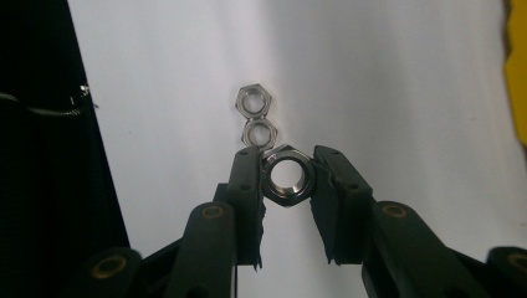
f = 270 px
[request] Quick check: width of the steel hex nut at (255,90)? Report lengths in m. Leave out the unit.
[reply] 0.022
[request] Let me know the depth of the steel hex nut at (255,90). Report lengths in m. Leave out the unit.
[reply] 0.167
